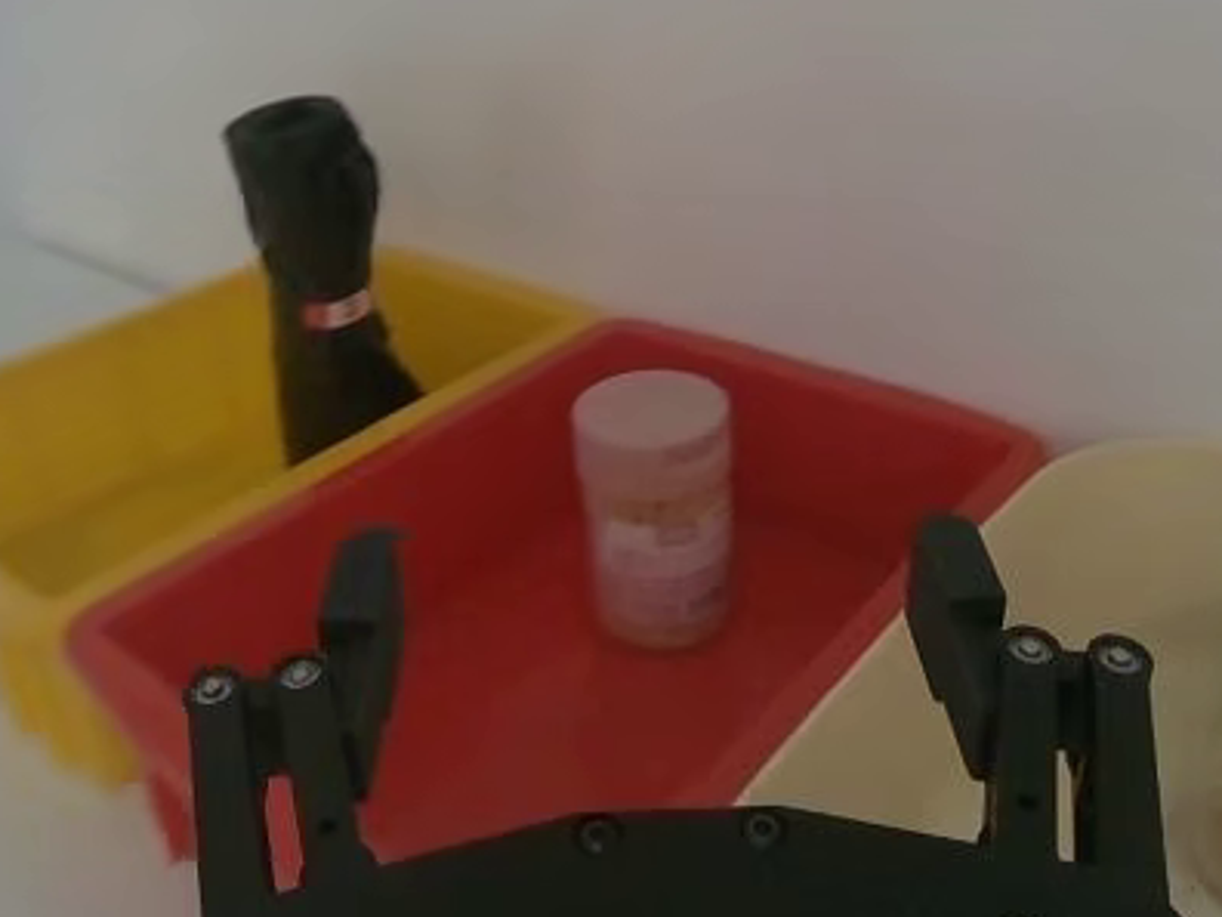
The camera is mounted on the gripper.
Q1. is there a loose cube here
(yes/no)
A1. no

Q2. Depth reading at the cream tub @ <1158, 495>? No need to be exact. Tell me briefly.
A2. Maybe 357 mm.

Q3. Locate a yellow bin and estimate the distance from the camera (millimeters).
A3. <20, 449>, 477 mm

